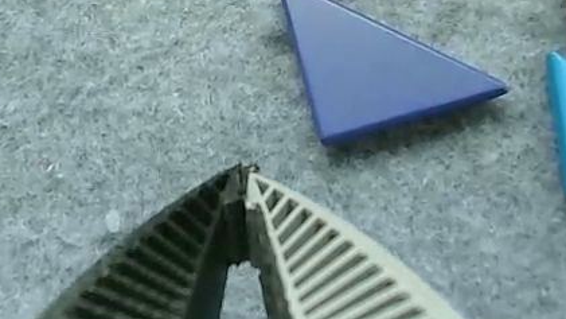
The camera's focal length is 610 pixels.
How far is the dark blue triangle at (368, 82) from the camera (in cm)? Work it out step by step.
True span ≈ 3.1 cm
Edges: (341, 140), (394, 30)
Span in pixels = √((394 - 341)² + (140 - 30)²) = 122 px
Depth = focal length × true span / span in pixels = 610 × 3.1 / 122 = 15.5 cm
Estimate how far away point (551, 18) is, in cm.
15.4
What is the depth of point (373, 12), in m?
0.164
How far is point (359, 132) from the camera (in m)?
0.148
